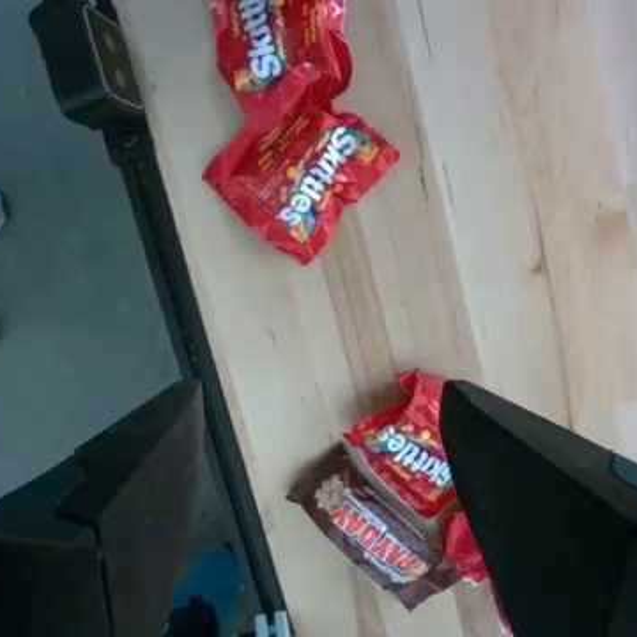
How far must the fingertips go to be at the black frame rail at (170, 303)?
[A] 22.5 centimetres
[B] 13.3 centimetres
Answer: [A] 22.5 centimetres
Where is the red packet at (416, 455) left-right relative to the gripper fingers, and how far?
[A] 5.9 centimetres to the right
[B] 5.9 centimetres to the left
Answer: [A] 5.9 centimetres to the right
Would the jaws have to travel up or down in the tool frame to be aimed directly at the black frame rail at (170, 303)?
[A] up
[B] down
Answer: [B] down
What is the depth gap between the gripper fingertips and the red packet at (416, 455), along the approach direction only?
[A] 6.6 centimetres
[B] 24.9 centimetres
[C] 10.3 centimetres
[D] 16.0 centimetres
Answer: [D] 16.0 centimetres
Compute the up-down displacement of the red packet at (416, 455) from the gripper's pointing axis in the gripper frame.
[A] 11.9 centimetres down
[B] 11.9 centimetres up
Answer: [A] 11.9 centimetres down
